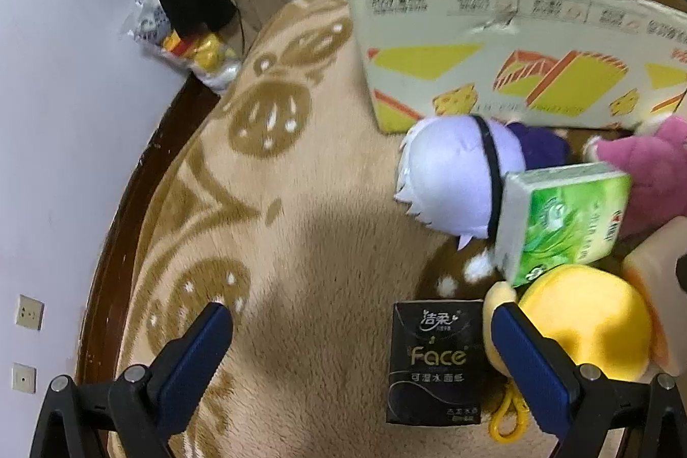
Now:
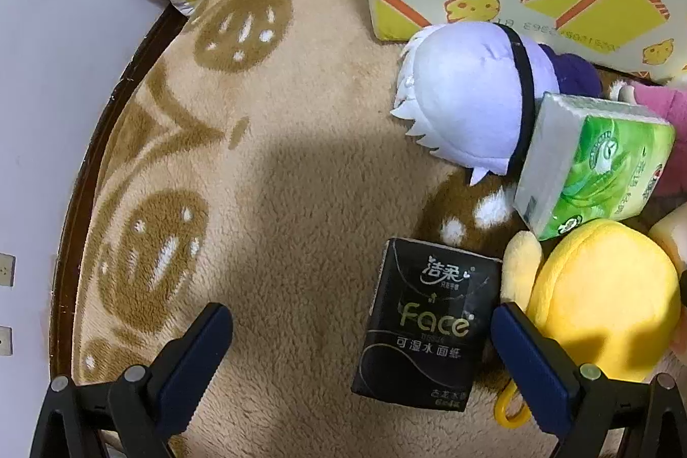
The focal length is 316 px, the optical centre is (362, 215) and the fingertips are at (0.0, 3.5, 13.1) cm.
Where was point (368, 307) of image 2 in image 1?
[382, 349]
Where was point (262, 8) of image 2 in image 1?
[285, 98]
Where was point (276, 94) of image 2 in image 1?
[302, 180]
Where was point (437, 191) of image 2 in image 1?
[434, 255]
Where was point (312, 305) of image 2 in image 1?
[338, 349]
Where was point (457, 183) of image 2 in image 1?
[449, 248]
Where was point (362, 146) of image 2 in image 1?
[373, 223]
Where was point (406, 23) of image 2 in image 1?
[403, 119]
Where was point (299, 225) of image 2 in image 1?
[326, 287]
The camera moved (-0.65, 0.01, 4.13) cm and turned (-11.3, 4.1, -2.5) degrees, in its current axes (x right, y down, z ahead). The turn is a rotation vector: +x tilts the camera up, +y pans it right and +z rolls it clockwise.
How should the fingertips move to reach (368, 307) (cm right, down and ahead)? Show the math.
In image 1: (382, 349)
Lens distortion: too large to triangulate
Estimated depth ~ 13.4 cm
Right of the camera = (x - centre x) * depth / focal length = (368 - 362) * 13.4 / 316 = 0.3 cm
Down from the camera = (y - centre y) * depth / focal length = (307 - 215) * 13.4 / 316 = 3.9 cm
From the fingertips = (right, down, depth) - fingertips = (0.3, 3.9, 13.4) - (0.0, 3.5, 13.1) = (0.3, 0.4, 0.3) cm
Between the fingers? yes
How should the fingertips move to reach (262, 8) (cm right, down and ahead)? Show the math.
In image 1: (285, 98)
Lens distortion: too large to triangulate
Estimated depth ~ 20.2 cm
Right of the camera ~ -7.9 cm
Down from the camera ~ -16.5 cm
From the fingertips = (right, down, depth) - fingertips = (-7.9, -16.5, 20.2) - (0.0, 3.5, 13.1) = (-7.9, -20.0, 7.1) cm
Between the fingers? no
